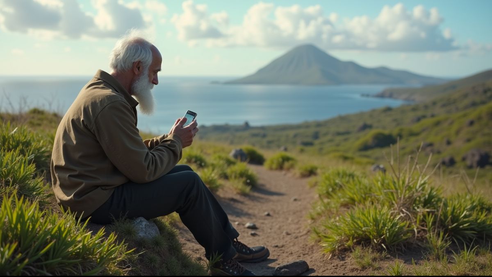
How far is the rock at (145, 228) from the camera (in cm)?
371.3
